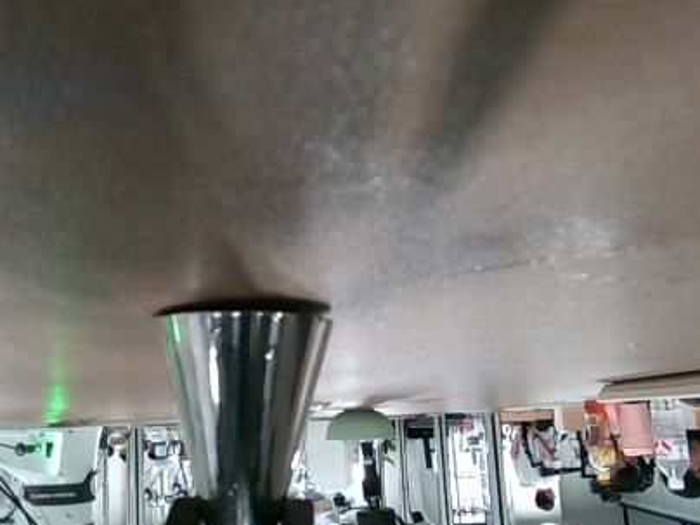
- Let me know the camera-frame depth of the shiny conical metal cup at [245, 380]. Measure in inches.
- around 5.3in
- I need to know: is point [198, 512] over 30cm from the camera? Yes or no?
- no
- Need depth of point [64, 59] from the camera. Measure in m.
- around 0.049m
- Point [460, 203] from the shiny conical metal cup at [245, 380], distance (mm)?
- around 67mm
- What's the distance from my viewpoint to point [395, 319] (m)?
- around 0.172m
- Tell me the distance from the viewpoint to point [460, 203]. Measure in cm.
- around 8.5cm
